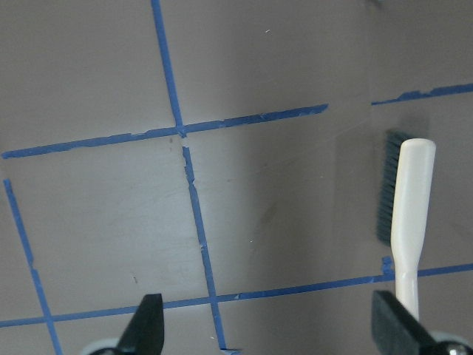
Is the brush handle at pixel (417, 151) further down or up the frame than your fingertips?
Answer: Up
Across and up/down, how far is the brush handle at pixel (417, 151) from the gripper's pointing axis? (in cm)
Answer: Right: 18.2 cm; up: 6.2 cm
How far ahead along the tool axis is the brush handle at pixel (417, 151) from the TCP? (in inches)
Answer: About 8.9 in
